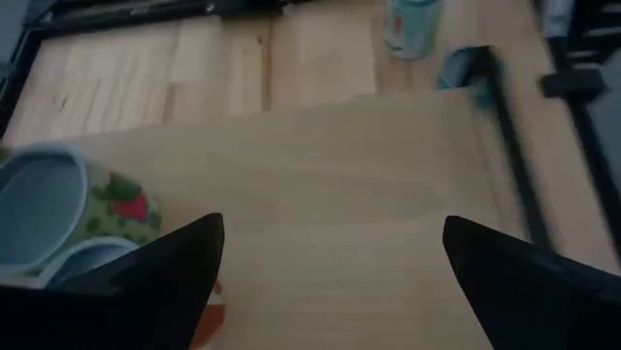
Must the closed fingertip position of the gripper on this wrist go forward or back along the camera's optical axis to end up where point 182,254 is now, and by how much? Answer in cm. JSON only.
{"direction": "back", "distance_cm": 3.3}

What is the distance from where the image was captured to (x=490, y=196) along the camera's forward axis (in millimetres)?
185

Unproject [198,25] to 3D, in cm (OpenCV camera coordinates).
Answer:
(-17.7, -23.6, 48.3)

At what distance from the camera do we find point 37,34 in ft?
1.640

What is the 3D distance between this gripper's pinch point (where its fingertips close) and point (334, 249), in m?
0.080

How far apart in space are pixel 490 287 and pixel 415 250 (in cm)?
9.6

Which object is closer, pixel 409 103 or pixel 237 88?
pixel 409 103

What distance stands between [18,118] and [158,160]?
403mm

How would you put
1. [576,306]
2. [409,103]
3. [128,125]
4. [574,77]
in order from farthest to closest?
[128,125], [574,77], [409,103], [576,306]

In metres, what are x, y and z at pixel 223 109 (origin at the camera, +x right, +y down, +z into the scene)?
(-0.118, -0.091, 0.417)

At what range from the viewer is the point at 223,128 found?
0.229m

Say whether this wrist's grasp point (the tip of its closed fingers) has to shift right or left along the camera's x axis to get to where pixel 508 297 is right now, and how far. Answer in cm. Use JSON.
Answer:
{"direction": "right", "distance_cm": 4.0}

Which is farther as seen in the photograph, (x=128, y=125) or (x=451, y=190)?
(x=128, y=125)

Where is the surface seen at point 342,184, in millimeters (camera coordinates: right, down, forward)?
(19, 4, 201)

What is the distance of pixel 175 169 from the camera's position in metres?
0.221

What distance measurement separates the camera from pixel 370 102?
22.1 centimetres

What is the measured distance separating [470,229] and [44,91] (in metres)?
0.609

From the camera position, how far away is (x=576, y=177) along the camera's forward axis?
32.5 cm

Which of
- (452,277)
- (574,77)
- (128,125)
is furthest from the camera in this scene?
(128,125)

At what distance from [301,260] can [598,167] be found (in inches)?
13.23

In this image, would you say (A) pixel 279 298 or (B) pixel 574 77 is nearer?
(A) pixel 279 298

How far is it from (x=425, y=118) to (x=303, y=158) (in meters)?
0.087

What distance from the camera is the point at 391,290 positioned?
0.174 meters

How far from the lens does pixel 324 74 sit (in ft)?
1.374

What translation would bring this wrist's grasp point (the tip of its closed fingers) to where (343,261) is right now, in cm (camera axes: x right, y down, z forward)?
(0.8, 2.9, 7.3)

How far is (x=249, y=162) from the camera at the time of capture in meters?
0.215

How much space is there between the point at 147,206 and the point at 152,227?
0.014 m
